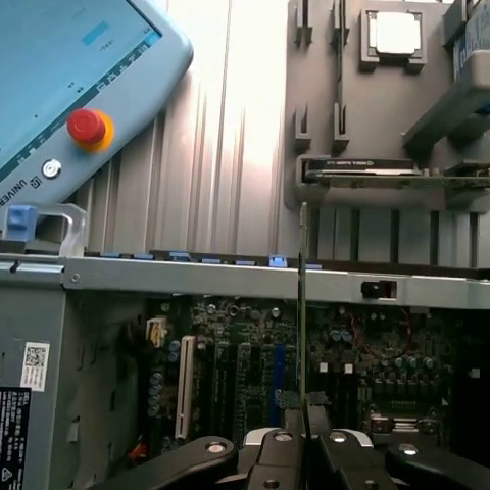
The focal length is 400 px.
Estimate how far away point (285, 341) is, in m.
0.37
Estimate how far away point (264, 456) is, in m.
0.10
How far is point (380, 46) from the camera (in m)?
0.39
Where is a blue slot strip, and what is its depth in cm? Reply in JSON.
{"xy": [280, 349], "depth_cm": 36.1}
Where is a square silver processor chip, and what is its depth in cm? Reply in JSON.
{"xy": [396, 35], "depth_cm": 39.0}
